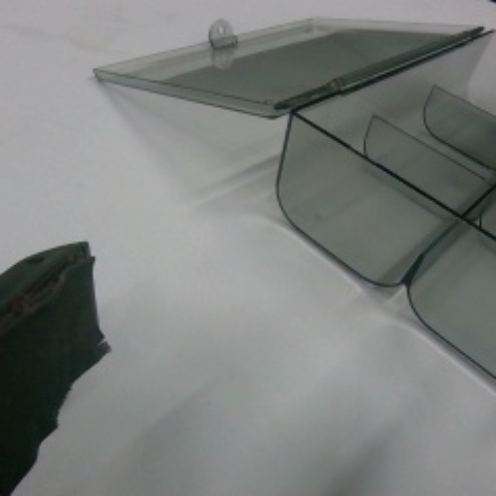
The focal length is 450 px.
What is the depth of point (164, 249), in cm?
15.9
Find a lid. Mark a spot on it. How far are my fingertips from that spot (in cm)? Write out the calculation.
Where the fingertips would meet: pixel (305, 278), depth ≈ 11.4 cm
Lid: pixel (259, 73), depth ≈ 26.3 cm
Ahead = object depth - fingertip depth = 26.3 - 11.4 = 14.9 cm
Right of the fingertips ≈ -1.4 cm
Down from the fingertips ≈ -11.0 cm
Distance = √(ahead² + right² + down²) = √(14.9² + (-1.4)² + (-11.0)²) = 18.6 cm
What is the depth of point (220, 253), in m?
0.162
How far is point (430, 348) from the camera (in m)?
0.148
